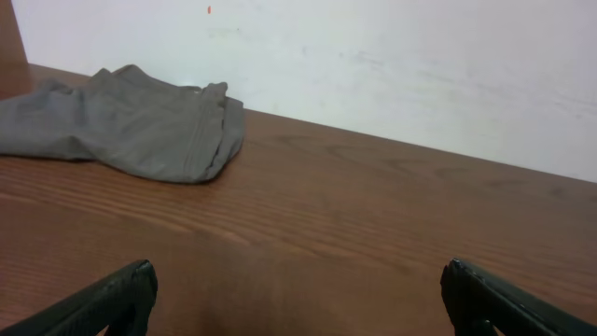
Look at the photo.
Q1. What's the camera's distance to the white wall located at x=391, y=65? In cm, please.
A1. 54.1 cm, roughly.

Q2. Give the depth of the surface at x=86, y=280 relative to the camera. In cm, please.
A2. Around 25.0 cm.

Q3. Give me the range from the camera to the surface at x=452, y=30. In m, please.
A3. 0.506 m or so.

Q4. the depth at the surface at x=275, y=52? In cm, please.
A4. Its depth is about 54.0 cm.

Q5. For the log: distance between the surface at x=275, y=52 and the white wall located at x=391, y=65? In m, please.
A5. It comes to 0.210 m.

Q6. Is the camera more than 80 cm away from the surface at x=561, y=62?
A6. No.

